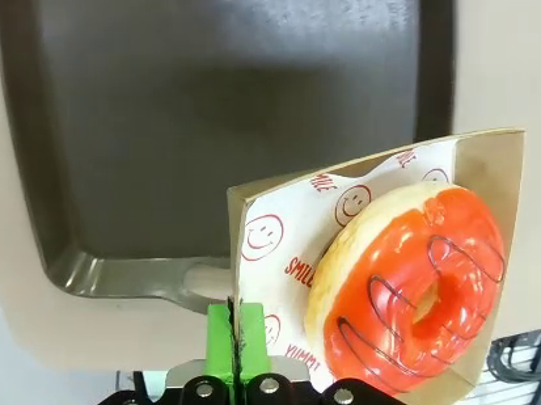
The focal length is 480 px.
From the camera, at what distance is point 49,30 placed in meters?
0.268

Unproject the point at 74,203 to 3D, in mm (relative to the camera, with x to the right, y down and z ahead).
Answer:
(-141, 2, 322)

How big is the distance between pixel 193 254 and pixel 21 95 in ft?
0.549

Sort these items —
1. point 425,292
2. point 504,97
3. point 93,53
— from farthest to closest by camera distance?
point 504,97
point 93,53
point 425,292

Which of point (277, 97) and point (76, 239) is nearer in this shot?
point (277, 97)

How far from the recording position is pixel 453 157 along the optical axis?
179 mm

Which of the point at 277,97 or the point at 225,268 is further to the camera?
the point at 225,268

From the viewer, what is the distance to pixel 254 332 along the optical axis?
12.5cm

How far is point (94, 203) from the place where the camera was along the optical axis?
1.059 feet

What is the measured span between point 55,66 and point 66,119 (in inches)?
1.47

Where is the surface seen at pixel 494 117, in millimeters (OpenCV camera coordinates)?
(167, -61, 322)

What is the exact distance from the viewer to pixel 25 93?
0.906 feet

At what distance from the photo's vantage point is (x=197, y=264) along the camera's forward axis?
347mm

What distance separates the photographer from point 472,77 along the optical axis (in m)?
0.308

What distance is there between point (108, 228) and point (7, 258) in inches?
3.87

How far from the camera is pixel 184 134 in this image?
0.306 m

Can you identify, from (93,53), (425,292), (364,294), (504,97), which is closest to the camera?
(364,294)

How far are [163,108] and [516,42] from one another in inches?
10.03

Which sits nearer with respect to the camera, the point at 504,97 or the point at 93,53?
the point at 93,53

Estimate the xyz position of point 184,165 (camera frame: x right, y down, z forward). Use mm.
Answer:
(-58, -25, 315)

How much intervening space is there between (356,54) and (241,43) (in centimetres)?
7.4

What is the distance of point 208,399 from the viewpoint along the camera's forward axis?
0.097m

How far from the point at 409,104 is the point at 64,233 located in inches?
10.36
